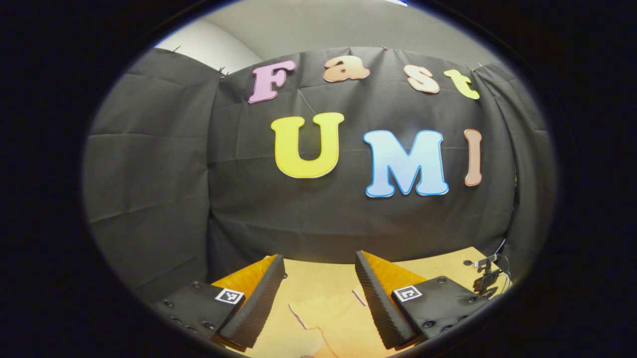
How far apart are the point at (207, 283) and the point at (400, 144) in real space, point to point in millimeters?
1469 millimetres
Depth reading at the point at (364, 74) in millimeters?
732 millimetres
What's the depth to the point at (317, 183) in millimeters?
724 millimetres
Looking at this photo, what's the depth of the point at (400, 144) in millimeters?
647 millimetres
